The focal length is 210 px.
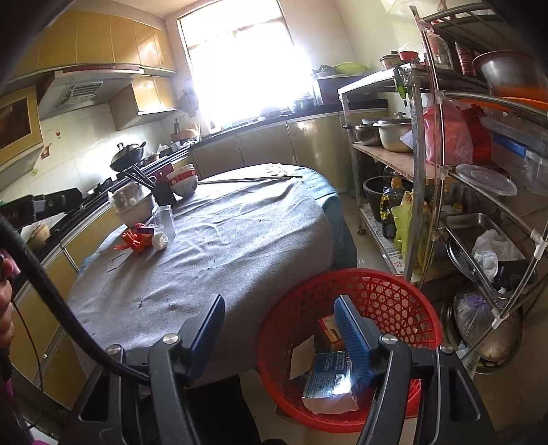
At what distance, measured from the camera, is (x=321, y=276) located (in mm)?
323

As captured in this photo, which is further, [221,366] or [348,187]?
[348,187]

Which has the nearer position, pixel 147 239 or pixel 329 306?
pixel 329 306

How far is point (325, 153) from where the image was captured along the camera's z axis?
1.564m

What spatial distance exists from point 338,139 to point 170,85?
1.896 m

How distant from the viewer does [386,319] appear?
30.7 centimetres

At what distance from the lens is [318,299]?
1.055 feet

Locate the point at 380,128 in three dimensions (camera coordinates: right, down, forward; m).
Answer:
(0.407, -0.450, 0.677)

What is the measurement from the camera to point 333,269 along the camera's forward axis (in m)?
0.360

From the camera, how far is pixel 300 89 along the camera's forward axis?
1782 millimetres

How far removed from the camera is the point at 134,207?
629 millimetres

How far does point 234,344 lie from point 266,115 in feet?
5.883

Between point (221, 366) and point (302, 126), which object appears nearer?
point (221, 366)

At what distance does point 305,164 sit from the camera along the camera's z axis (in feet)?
5.351

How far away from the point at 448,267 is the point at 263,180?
76.2 cm

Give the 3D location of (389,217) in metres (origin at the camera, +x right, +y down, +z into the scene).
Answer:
(0.482, -0.104, 0.813)

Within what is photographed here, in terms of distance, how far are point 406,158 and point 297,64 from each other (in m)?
1.819
